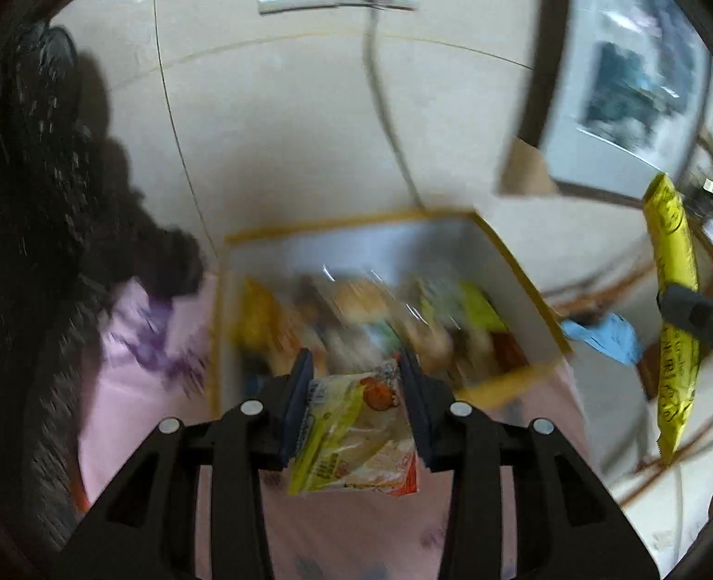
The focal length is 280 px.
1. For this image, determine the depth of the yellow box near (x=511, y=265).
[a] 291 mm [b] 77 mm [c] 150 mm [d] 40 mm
[a]
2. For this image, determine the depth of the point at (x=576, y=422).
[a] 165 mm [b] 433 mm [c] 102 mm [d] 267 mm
[d]
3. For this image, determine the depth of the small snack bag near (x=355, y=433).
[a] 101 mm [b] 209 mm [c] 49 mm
[a]
